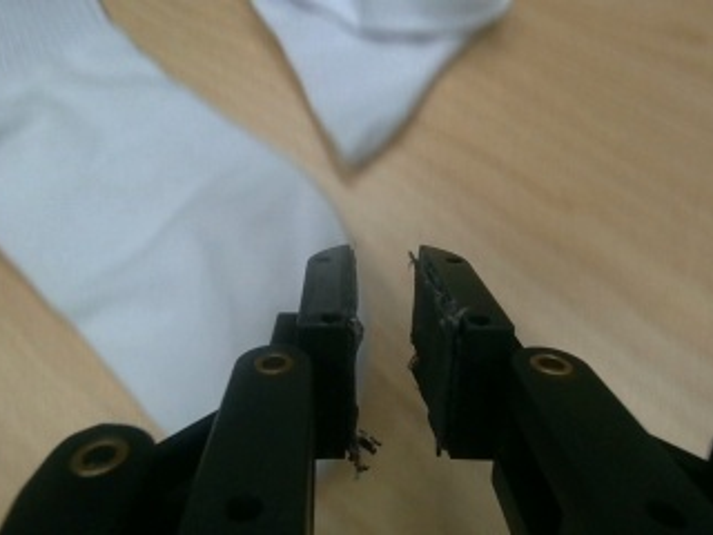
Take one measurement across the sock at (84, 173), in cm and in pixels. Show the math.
Physical span: about 8.0 cm
Edges: (7, 255), (172, 82)
Apparent span = sqrt((172 - 7)^2 + (255 - 82)^2) = 239 px
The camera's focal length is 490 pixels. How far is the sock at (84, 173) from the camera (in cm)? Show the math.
Depth = focal length * physical span / apparent span = 490 * 8.0 / 239 = 16.4 cm
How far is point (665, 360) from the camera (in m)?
0.139
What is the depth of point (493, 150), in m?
0.165
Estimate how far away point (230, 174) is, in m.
0.158
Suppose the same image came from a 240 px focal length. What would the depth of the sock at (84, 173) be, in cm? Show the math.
Depth = focal length * physical span / apparent span = 240 * 8.0 / 239 = 8.0 cm
